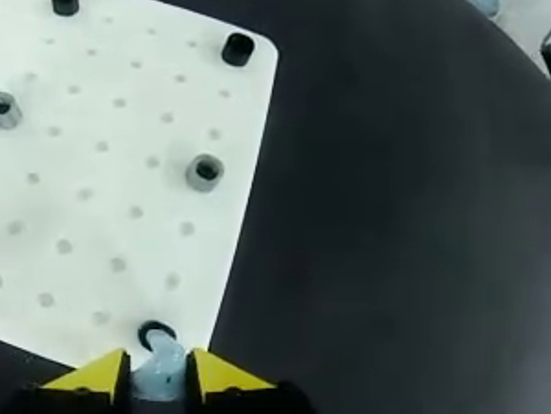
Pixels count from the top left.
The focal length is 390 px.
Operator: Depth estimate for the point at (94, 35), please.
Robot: It's 144 millimetres away.
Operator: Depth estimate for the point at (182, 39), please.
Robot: It's 160 millimetres away.
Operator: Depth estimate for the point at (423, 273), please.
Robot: It's 190 millimetres away.
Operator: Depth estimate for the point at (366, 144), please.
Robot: It's 192 millimetres away.
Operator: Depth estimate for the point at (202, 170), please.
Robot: It's 142 millimetres away.
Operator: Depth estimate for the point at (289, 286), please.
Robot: It's 157 millimetres away.
